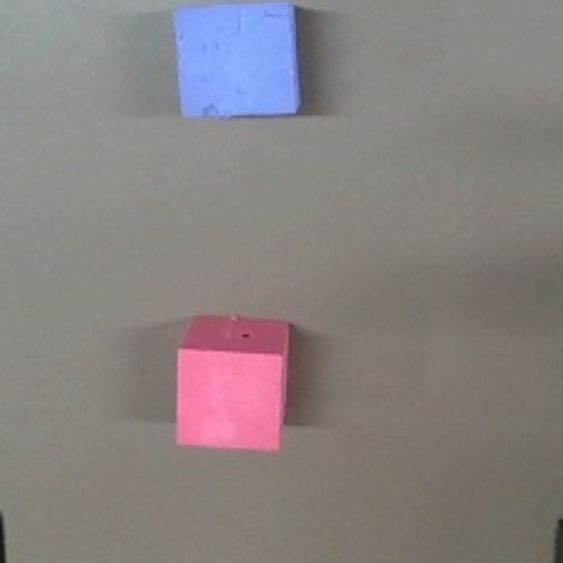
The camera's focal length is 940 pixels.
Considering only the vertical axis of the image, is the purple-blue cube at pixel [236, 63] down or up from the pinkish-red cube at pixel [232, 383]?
up
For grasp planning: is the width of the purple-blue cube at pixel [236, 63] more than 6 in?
no
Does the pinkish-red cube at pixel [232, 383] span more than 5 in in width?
no
